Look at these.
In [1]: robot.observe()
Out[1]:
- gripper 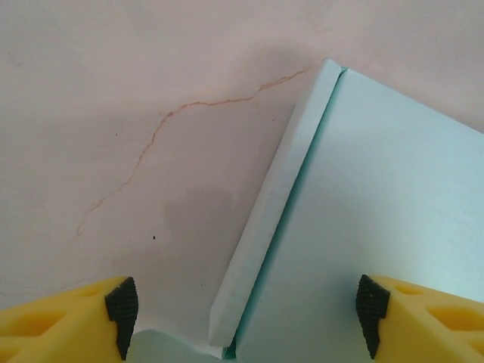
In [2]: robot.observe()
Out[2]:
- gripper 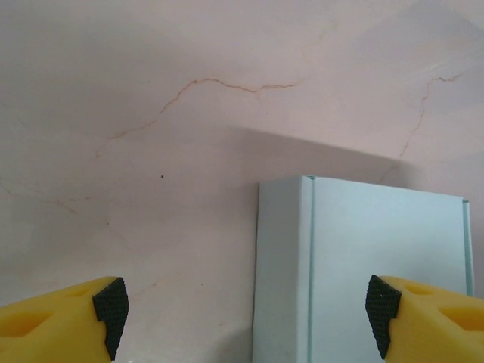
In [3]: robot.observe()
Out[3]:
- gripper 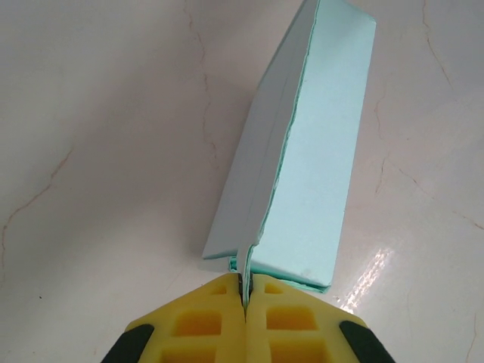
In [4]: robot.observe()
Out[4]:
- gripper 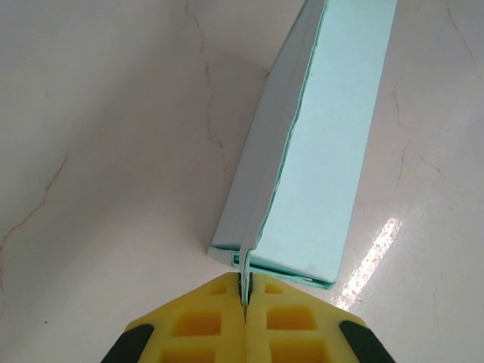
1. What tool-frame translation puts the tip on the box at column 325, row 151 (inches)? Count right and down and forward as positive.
[1.3, -1.2, 1.9]
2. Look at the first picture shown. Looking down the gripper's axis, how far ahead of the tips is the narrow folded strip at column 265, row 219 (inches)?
0.6
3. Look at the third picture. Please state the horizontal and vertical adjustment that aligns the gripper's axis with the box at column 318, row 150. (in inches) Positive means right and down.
[1.2, -1.1]
